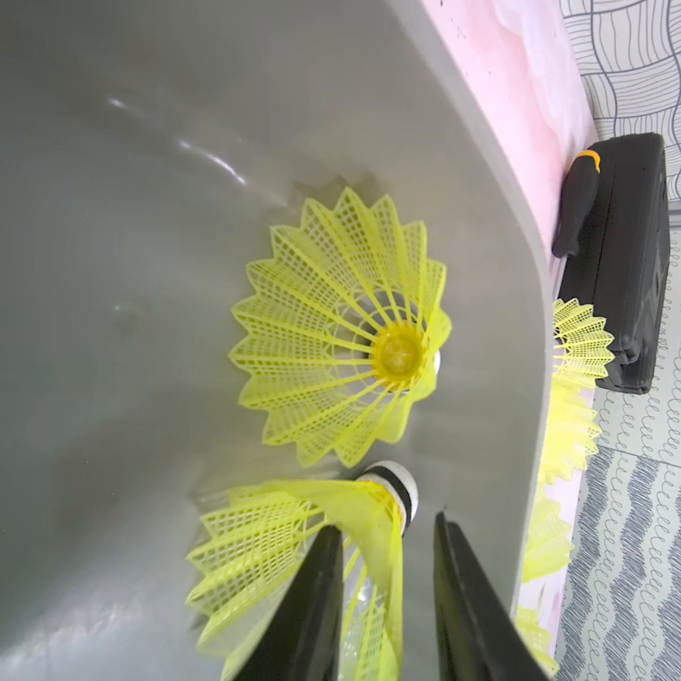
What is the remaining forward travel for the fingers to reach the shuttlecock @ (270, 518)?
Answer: 0.6 in
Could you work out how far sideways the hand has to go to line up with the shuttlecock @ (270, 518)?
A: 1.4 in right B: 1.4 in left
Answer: B
